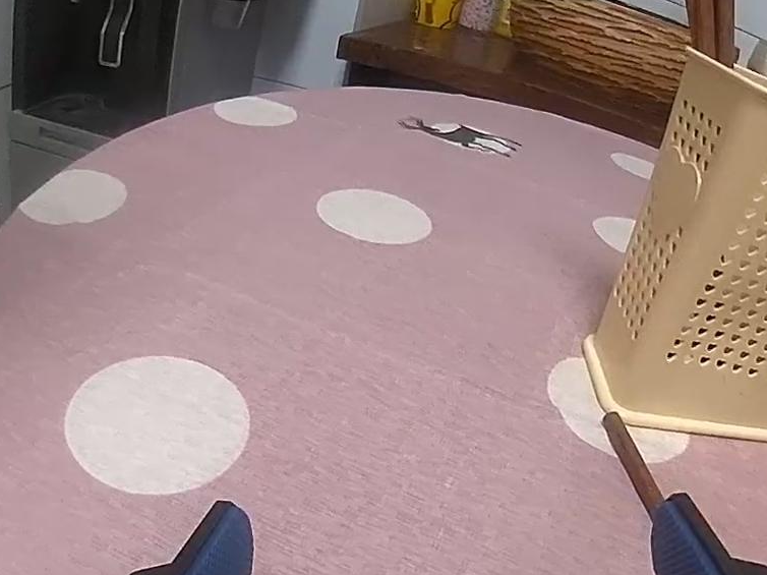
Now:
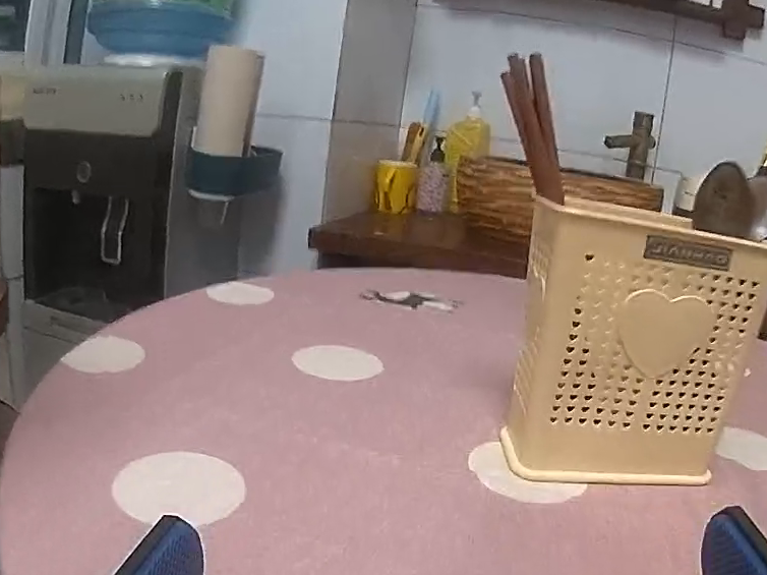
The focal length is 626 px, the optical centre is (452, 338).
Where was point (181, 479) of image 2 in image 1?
[163, 404]
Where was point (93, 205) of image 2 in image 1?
[94, 3]
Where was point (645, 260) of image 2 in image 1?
out of view
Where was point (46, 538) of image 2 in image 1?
out of view
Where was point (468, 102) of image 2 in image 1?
out of view
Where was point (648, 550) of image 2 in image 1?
[761, 543]
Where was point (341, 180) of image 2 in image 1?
out of view
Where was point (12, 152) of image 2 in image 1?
out of view
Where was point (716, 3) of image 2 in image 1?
out of view
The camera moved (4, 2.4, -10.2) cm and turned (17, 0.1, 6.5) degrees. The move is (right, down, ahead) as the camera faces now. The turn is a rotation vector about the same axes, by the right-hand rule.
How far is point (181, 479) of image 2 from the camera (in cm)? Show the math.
Same point in image 1: (163, 404)
Lens distortion: too large to triangulate
Depth ≈ 29.9 cm
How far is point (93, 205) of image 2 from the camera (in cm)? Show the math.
Same point in image 1: (94, 3)
Lens distortion: too large to triangulate
Depth ≈ 87.2 cm
